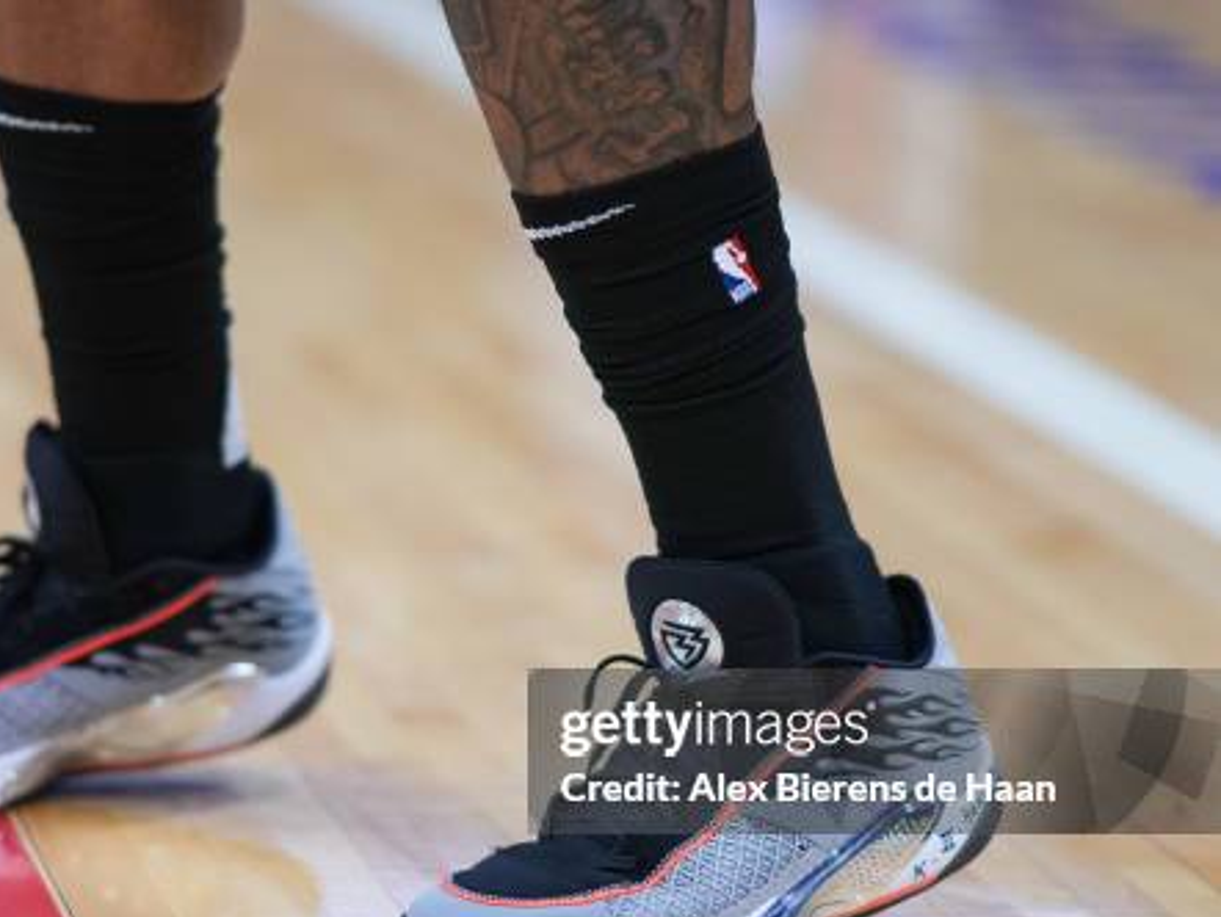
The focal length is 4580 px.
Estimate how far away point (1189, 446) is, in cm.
320.9
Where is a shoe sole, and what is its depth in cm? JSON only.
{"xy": [6, 769], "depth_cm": 239.6}
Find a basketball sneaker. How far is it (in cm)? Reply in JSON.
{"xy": [45, 667], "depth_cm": 240.8}
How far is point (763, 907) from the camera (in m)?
2.14
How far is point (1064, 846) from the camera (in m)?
2.35
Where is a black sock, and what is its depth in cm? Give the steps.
Position in the image: (716, 379)
Endpoints: (622, 180), (849, 650)
Size in the image = sqrt((849 - 622)^2 + (650 - 180)^2) = 522 px
True size: about 23.9 cm
Depth = focal length * true size / size in the image = 4580 * 23.9 / 522 = 209.7 cm
